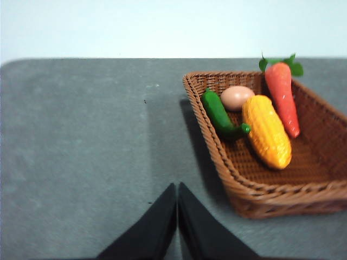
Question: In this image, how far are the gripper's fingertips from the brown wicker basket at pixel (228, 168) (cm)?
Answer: Around 11.1 cm.

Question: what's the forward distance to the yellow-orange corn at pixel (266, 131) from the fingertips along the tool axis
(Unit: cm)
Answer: Around 18.1 cm.

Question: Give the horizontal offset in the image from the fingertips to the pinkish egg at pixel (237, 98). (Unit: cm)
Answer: 9.7 cm to the right.

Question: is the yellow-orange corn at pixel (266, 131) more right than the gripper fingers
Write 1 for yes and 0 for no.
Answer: 1

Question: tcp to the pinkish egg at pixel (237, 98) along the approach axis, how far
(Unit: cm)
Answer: Around 29.0 cm.

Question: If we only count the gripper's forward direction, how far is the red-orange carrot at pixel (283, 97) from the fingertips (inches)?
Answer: Around 11.0 in.

